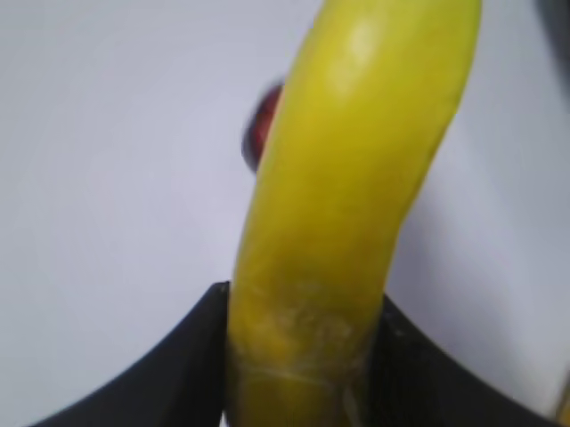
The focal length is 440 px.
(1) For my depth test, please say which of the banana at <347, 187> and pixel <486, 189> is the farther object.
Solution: That would be pixel <486, 189>.
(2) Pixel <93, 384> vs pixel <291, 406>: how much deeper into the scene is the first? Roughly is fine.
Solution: Looks like 19 cm.
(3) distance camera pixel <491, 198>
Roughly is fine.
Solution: It's 27 cm away.
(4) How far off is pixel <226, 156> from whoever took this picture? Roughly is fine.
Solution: 29 cm from the camera.
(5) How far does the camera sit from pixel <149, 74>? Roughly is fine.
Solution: Pixel <149, 74> sits about 30 cm away.
